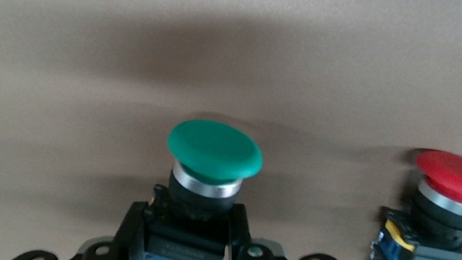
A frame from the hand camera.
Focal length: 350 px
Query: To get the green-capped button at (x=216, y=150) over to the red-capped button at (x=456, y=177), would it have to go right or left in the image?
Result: right
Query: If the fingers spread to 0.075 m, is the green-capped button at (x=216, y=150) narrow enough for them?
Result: yep
